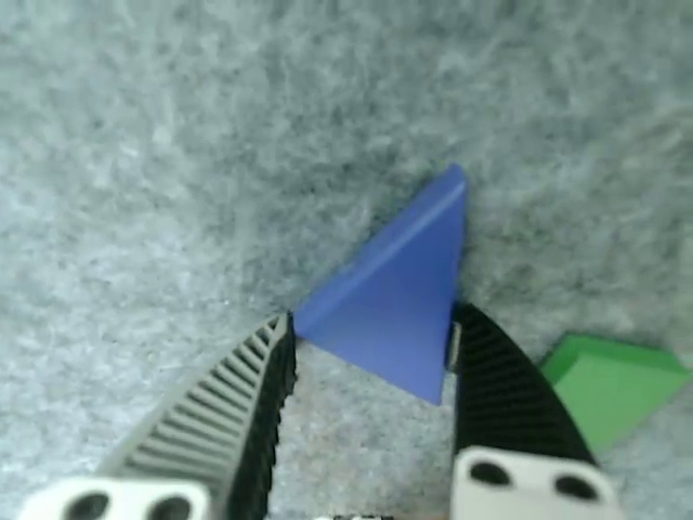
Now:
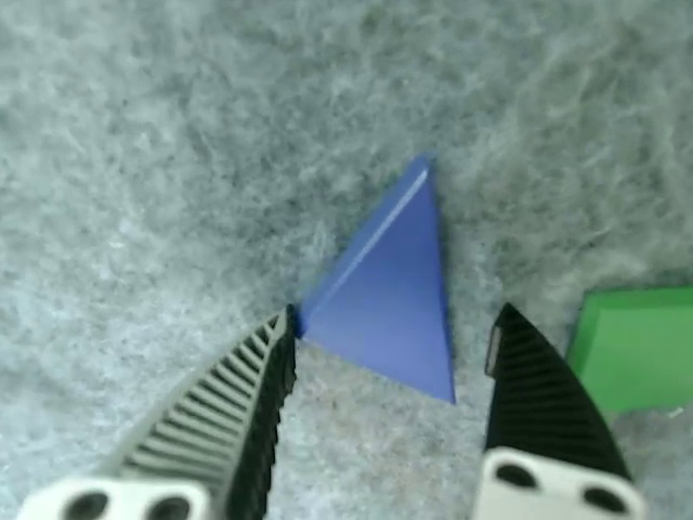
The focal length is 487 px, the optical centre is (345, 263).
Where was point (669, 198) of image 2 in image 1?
[671, 270]
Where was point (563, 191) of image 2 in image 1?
[593, 236]
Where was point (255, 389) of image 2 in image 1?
on the gripper
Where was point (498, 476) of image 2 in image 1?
on the gripper
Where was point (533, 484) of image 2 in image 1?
on the gripper
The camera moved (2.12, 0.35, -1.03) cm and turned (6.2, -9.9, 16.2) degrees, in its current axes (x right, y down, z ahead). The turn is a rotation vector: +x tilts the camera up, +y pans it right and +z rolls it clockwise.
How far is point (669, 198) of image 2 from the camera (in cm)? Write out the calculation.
Match in image 1: (671, 270)
Lens distortion: small
Without the rotation = (671, 270) rotated by (-6.2, 9.9, -16.2) degrees = (802, 209)
Disparity in x = 802 - 669 = 133 px
Pixels from centre = 802 - 345 = 457 px
Depth = (focal length × move right - pixels from centre × move ahead) / disparity = (487 × 2.12 - 457 × (-1.03)) / 133 = (1032.44 - (-470.71)) / 133 = 1503.15 / 133 = 11.3 cm
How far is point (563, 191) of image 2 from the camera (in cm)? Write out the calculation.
Match in image 1: (593, 236)
Lens distortion: small
Without the rotation = (593, 236) rotated by (-6.2, 9.9, -16.2) degrees = (694, 200)
Disparity in x = 694 - 563 = 131 px
Pixels from centre = 694 - 345 = 349 px
Depth = (focal length × move right - pixels from centre × move ahead) / disparity = (487 × 2.12 - 349 × (-1.03)) / 131 = (1032.44 - (-359.47)) / 131 = 1391.91 / 131 = 10.6 cm
